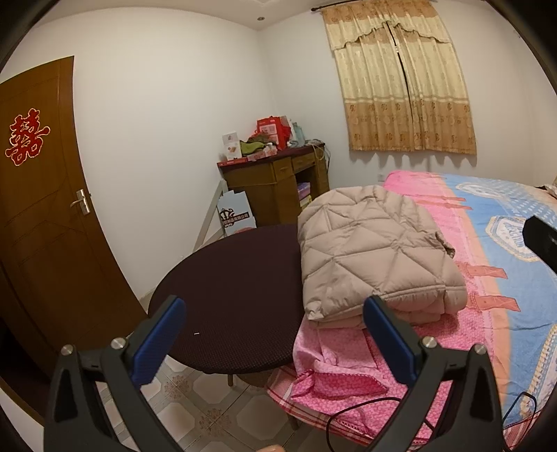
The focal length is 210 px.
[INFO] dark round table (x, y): (230,292)
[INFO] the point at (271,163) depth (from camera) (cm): 162.1
